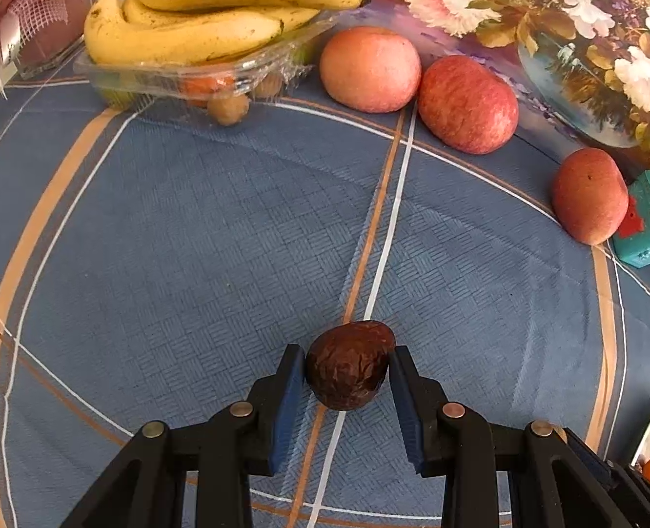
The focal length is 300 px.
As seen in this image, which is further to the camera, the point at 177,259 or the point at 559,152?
the point at 559,152

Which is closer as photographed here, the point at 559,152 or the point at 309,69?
the point at 309,69

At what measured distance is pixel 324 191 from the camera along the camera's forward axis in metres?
0.166

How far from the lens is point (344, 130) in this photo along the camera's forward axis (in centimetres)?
18.5

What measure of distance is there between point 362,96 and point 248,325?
6.29 inches

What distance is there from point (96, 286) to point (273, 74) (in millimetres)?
157

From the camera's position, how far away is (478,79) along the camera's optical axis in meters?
0.154

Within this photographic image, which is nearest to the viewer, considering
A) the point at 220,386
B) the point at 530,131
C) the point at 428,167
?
the point at 220,386

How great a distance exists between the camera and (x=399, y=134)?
0.629ft

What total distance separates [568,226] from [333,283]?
19.9 cm

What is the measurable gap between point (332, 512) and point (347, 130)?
0.731 feet

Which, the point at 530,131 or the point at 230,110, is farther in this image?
the point at 530,131

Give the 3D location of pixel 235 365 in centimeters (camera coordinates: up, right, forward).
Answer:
(-4.7, -4.2, 12.9)

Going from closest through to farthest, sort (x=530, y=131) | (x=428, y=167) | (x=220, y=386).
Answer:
(x=220, y=386), (x=428, y=167), (x=530, y=131)

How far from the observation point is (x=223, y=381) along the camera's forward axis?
12.6 cm

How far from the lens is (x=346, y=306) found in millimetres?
146

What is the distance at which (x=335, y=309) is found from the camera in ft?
0.474

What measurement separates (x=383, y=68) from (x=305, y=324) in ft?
0.532

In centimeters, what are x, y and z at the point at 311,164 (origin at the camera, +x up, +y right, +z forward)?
(5.9, -0.8, 17.2)

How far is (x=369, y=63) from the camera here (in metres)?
0.159

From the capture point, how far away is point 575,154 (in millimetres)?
168

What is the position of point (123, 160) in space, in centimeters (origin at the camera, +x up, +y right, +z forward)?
(6.9, -13.6, 15.9)
